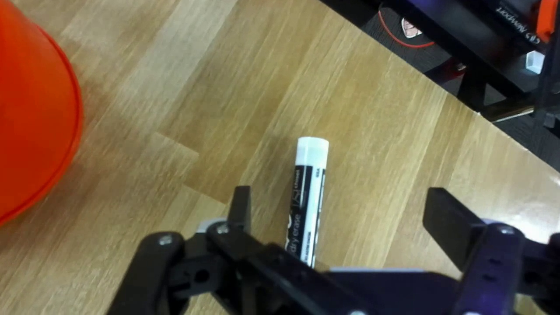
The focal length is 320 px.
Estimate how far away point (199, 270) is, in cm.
11.3
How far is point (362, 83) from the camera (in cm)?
21.7
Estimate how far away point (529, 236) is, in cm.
24.7
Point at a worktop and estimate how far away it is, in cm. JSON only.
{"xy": [371, 131], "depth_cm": 21.6}
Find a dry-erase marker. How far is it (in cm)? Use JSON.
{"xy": [309, 199], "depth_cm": 17.5}
